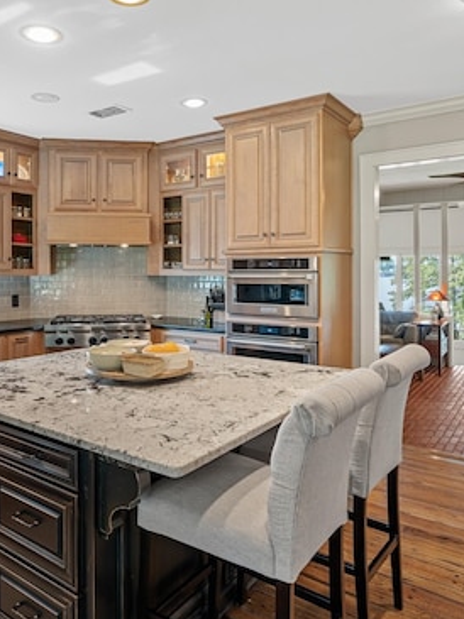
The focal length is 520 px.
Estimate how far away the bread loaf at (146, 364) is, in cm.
211.1
